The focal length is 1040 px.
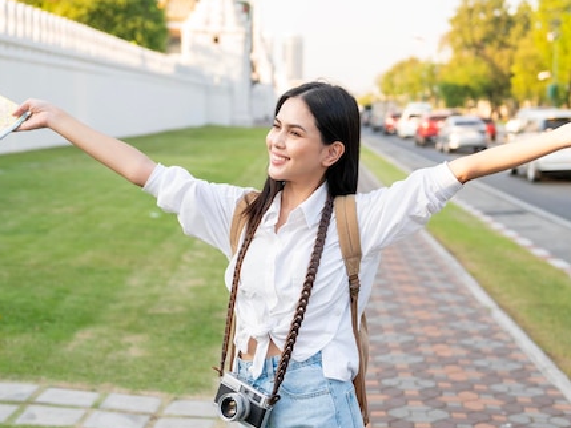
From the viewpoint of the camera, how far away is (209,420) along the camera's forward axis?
566 cm

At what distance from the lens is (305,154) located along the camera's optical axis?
2939mm

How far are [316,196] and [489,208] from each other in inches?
631

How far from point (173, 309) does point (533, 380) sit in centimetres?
308

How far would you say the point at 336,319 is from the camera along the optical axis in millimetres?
2924

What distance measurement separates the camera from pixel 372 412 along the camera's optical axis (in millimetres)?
5988

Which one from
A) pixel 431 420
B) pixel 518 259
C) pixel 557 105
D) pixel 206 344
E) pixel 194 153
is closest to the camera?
pixel 431 420

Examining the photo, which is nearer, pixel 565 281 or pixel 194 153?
pixel 565 281

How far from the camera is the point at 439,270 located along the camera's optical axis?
11253 millimetres

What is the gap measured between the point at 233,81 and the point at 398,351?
6736 cm

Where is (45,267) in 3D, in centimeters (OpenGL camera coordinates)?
(-221, -50, -960)

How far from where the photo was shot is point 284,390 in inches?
112

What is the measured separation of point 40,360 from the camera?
6.61 meters

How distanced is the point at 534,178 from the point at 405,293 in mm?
15407

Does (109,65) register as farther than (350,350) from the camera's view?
Yes

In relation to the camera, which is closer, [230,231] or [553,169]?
[230,231]

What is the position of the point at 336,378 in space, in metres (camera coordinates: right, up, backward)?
(0.14, -0.45, -2.83)

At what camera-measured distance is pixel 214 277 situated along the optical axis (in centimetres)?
1003

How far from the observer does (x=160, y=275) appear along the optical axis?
9842 millimetres

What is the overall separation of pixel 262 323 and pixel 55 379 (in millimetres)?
3638

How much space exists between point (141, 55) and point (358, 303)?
41.0 m

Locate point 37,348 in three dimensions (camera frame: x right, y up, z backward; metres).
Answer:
(-1.64, -0.89, -6.89)

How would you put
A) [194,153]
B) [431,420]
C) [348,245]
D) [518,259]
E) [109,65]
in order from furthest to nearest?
1. [109,65]
2. [194,153]
3. [518,259]
4. [431,420]
5. [348,245]
